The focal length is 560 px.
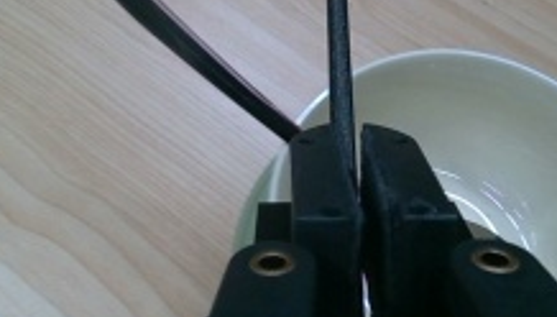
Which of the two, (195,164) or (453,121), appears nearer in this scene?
(453,121)

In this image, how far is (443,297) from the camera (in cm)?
7.6

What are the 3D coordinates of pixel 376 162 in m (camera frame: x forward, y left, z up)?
(0.092, -0.016, -0.001)

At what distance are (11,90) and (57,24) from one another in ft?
0.15

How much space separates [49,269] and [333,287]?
0.638ft

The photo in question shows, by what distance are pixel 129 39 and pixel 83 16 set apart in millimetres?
31

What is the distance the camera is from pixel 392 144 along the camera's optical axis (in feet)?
0.33

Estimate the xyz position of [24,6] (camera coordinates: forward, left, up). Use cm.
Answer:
(30.4, 13.9, 8.3)

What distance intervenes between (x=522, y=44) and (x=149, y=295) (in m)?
0.22

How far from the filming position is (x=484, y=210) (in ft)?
0.76

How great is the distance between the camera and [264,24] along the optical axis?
29.3cm

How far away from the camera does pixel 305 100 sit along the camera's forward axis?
0.27 metres

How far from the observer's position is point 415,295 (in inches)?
3.02

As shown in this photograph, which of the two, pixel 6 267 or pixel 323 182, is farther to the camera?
pixel 6 267

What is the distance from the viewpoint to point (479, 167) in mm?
224

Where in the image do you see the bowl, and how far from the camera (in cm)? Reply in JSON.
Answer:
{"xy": [555, 159], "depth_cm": 19.8}

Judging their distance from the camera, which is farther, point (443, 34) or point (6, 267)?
point (443, 34)

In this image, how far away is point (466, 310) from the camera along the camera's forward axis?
0.06m
